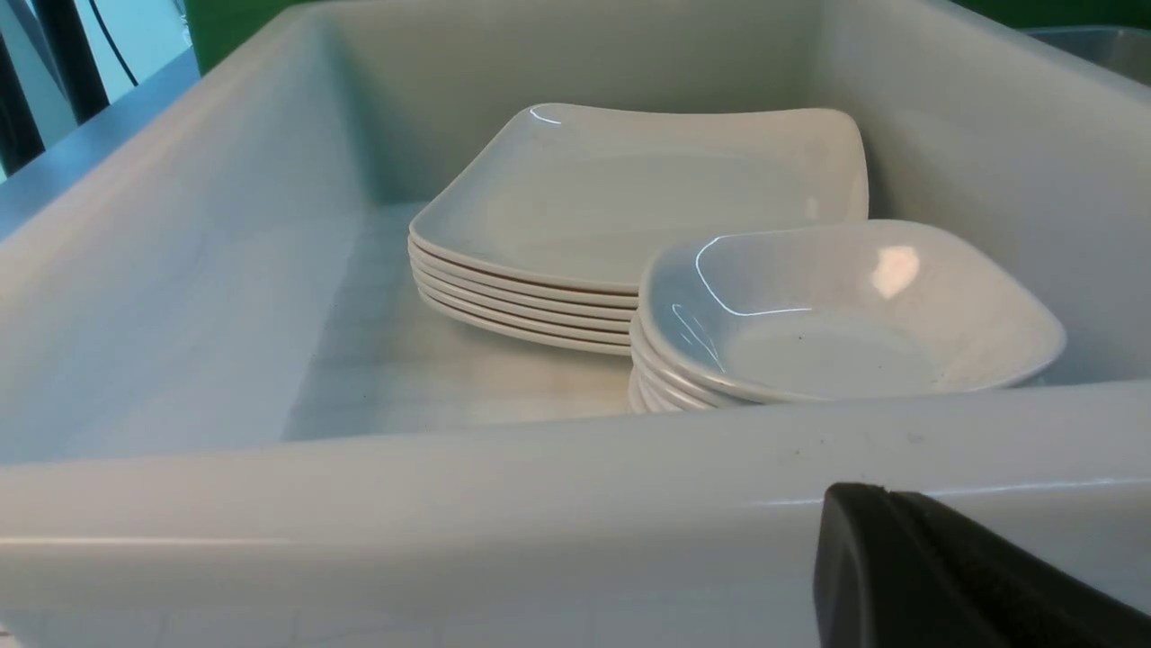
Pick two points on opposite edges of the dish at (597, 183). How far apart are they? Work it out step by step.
Actual size: about 23.8 cm
Edges: (438, 196), (866, 204)
Size in pixels = sqrt((866 - 438)^2 + (204 - 196)^2) = 428 px
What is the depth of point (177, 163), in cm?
32.0
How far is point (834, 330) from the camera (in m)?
0.297
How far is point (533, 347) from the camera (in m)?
0.429
